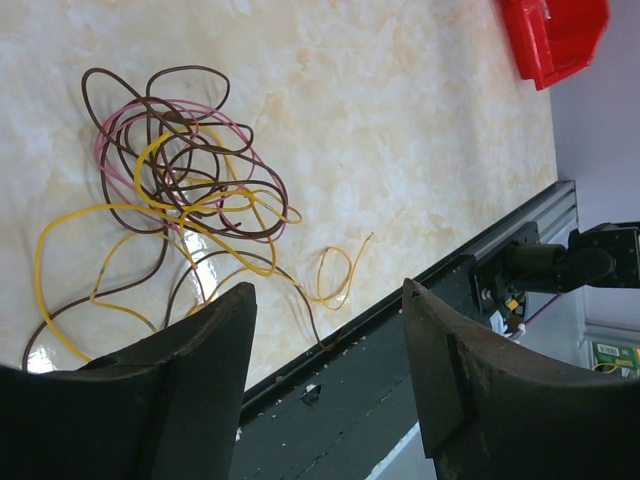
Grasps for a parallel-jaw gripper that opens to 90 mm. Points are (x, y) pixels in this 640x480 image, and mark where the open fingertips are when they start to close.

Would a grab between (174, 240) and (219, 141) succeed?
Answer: Yes

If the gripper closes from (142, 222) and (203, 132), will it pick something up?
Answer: Yes

